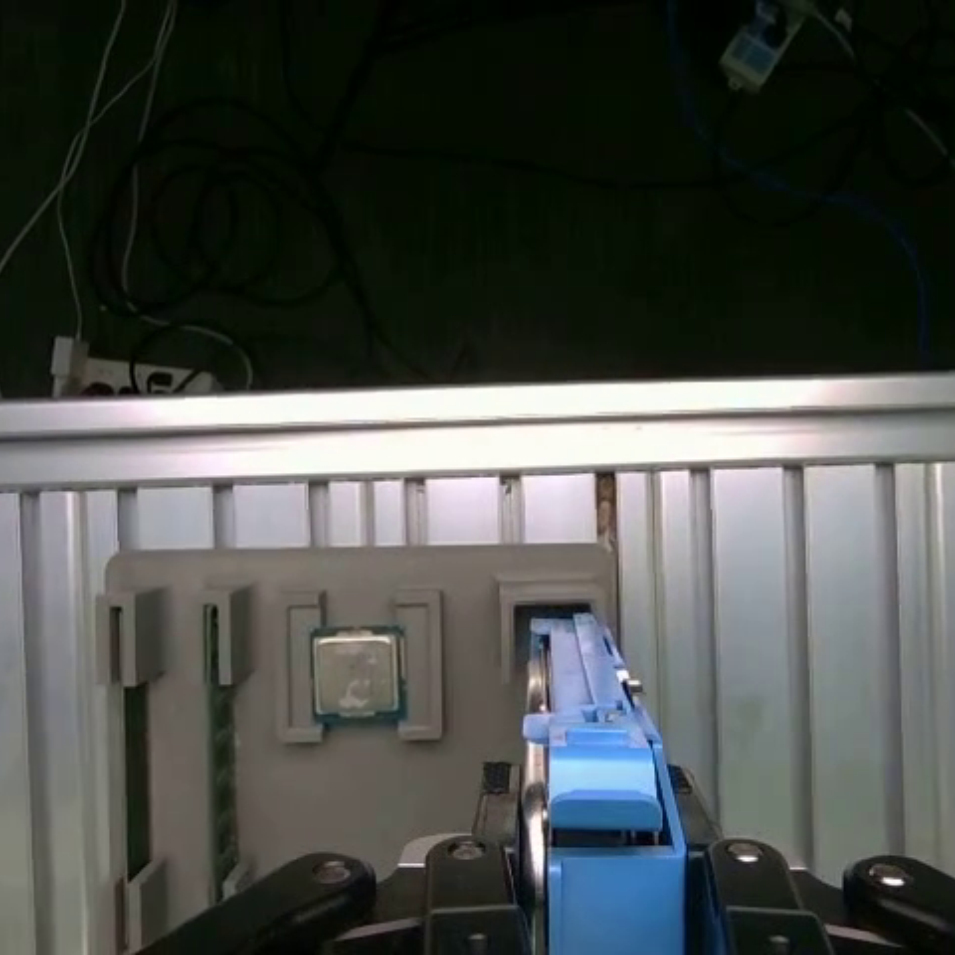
[INFO] depth to the ribbed aluminium table seen at (894,659): 0.336 m
[INFO] the processor chip seen at (359,675) width (real): 0.036 m
[INFO] farther of the disk seen at (585,786) and the grey fixture plate seen at (259,798): the grey fixture plate
